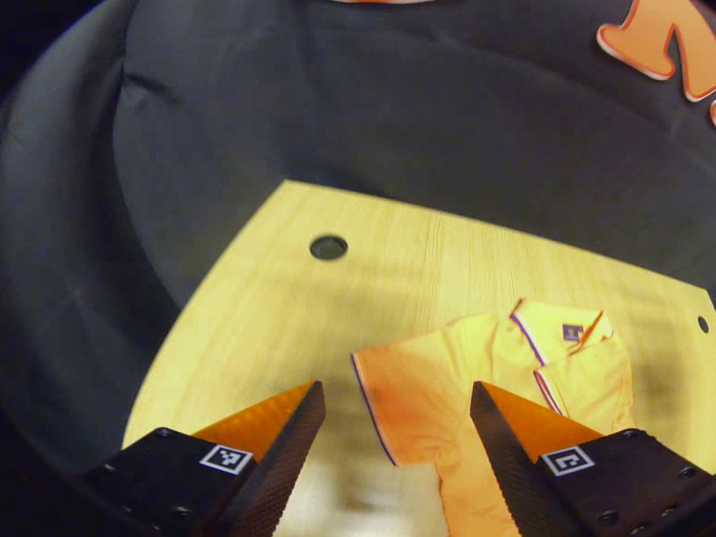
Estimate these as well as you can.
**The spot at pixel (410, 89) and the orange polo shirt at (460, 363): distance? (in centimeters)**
41.1cm

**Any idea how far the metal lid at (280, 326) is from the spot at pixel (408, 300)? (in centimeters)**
I can't tell, because I don't see any metal lid.

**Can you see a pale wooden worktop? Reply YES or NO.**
YES

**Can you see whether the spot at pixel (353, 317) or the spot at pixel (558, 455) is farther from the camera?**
the spot at pixel (353, 317)

